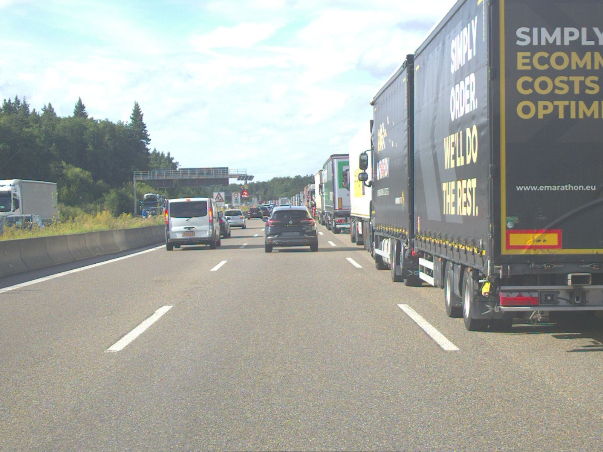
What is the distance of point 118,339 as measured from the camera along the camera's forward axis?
49.2 ft

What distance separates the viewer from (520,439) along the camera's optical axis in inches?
339

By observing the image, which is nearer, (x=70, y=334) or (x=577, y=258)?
(x=577, y=258)

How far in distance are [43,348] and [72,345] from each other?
434mm

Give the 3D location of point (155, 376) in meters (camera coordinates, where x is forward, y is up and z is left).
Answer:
(11.78, -1.36, 1.34)

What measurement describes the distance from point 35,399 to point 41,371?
5.57ft

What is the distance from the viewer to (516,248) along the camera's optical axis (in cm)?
1290

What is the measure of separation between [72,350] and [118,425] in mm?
4940

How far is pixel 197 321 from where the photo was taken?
17233 mm

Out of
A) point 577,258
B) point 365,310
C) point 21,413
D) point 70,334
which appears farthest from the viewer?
point 365,310

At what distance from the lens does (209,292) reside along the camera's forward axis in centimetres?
2293

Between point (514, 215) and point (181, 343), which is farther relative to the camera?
point (181, 343)

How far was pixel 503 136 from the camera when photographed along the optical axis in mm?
12916

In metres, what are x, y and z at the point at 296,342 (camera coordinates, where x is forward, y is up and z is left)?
(14.55, -1.31, 0.06)

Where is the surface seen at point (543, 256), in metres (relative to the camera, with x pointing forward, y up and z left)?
(12.93, -0.31, -2.42)

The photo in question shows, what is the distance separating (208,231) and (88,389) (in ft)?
121

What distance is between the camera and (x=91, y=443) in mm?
8418

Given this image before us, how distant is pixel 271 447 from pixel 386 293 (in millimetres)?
13724

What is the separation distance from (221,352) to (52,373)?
211 cm

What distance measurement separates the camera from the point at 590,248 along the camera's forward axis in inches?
510

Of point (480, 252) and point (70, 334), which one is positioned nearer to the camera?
point (480, 252)

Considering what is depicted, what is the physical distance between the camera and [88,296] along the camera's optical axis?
73.0ft

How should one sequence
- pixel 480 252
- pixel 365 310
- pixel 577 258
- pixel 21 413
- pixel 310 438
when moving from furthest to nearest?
1. pixel 365 310
2. pixel 480 252
3. pixel 577 258
4. pixel 21 413
5. pixel 310 438
